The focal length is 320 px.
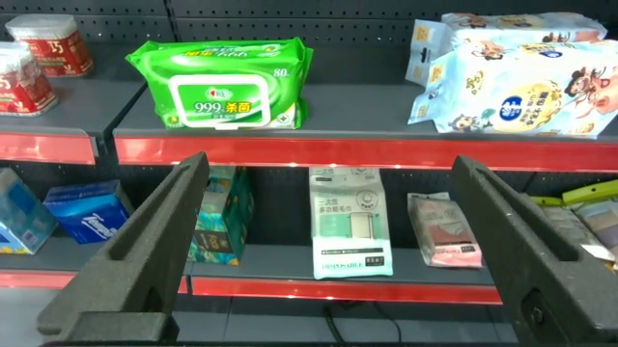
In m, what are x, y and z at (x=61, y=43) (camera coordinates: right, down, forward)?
(-0.378, -0.205, 0.488)

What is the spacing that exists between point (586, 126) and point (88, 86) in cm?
71.1

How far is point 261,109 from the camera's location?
390 millimetres

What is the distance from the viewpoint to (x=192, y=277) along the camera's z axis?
26.75 inches

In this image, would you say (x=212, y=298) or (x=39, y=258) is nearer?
(x=39, y=258)

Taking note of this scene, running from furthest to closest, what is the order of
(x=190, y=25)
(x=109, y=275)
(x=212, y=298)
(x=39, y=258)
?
(x=212, y=298), (x=39, y=258), (x=190, y=25), (x=109, y=275)

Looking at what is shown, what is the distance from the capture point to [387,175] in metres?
0.83

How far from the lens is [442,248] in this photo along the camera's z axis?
28.07 inches

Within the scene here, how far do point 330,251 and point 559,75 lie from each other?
0.48 meters

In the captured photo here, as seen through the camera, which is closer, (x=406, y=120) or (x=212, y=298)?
(x=406, y=120)

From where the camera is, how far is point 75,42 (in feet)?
1.66

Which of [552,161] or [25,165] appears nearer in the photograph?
[552,161]

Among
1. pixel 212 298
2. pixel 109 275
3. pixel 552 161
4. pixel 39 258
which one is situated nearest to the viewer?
pixel 109 275

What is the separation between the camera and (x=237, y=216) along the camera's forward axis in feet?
2.24

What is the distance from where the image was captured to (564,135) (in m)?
0.41

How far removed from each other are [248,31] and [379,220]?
0.47m

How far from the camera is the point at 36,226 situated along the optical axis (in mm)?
715

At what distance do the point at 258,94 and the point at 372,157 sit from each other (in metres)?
0.17

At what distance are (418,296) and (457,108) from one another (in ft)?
1.55

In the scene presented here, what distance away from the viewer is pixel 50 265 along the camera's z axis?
27.40 inches

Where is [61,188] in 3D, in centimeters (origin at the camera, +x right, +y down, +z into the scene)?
(-52.1, 2.3, 67.3)

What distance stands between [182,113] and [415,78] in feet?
1.19

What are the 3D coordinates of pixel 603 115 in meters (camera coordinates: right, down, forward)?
(0.363, -0.077, 0.393)
